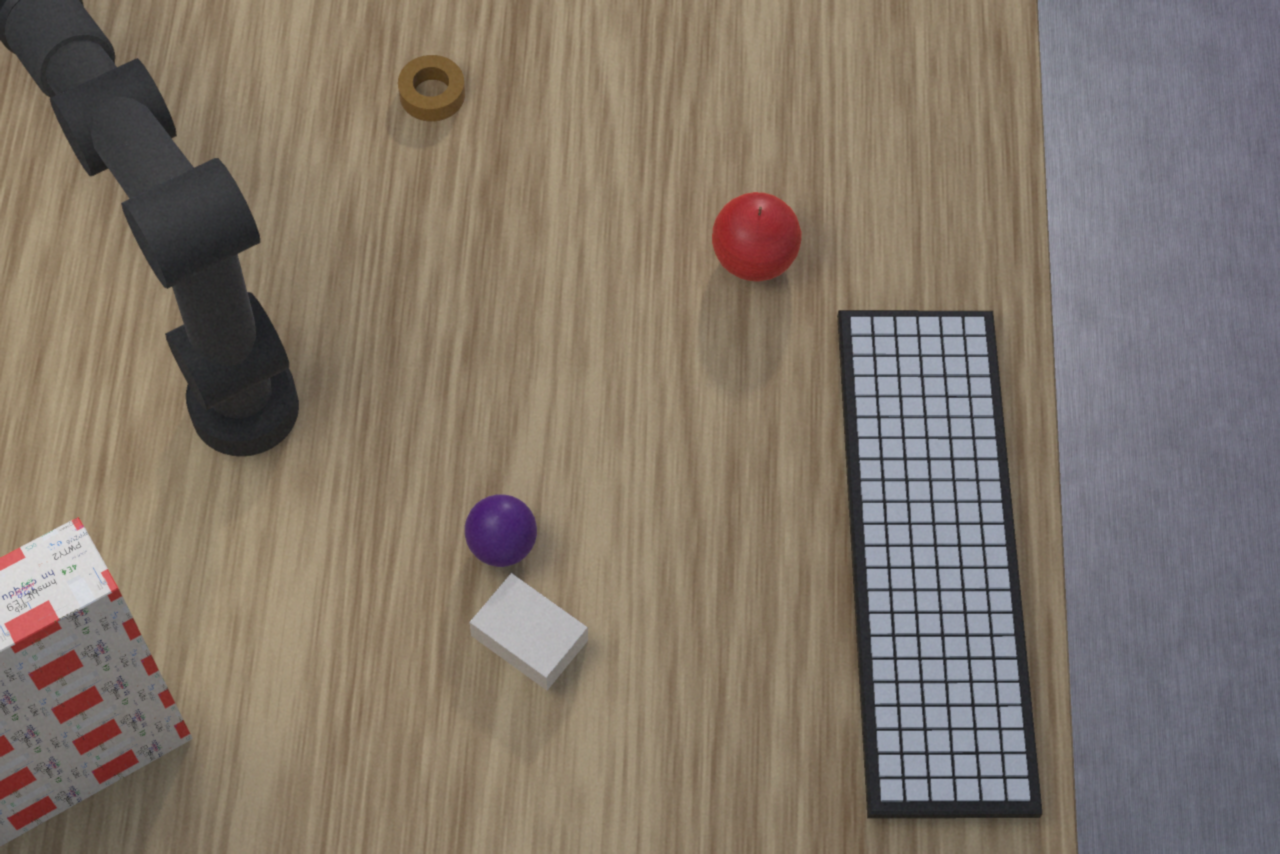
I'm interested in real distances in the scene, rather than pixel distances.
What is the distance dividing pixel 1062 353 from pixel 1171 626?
1.275 ft

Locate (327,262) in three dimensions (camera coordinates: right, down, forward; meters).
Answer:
(-0.265, -0.139, 1.825)

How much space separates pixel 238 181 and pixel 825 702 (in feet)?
2.227

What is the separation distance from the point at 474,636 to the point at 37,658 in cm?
38.5

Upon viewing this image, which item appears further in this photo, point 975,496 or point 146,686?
point 975,496

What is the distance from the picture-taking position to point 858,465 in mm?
1733

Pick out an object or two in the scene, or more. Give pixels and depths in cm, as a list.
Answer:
- keyboard [935, 568]: 169.3 cm

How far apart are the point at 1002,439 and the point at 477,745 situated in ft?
1.608

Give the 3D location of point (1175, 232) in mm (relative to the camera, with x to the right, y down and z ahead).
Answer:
(711, -258, 2861)

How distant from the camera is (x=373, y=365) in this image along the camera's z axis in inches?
70.12

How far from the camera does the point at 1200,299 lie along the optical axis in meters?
2.815

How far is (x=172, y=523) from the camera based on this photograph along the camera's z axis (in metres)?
1.712

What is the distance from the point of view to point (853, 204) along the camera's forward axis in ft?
6.116

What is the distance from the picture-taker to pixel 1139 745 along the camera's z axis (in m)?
2.533

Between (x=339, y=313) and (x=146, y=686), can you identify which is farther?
(x=339, y=313)

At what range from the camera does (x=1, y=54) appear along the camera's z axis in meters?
1.916

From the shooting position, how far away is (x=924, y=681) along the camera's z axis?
1650mm

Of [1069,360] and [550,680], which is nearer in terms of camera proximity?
[550,680]
